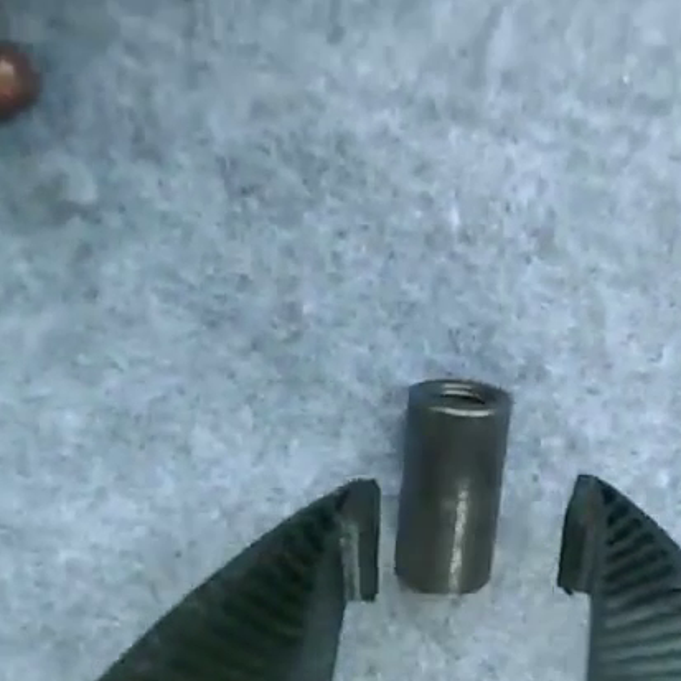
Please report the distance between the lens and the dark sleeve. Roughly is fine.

About 5in.

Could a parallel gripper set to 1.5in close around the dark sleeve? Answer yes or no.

Yes.

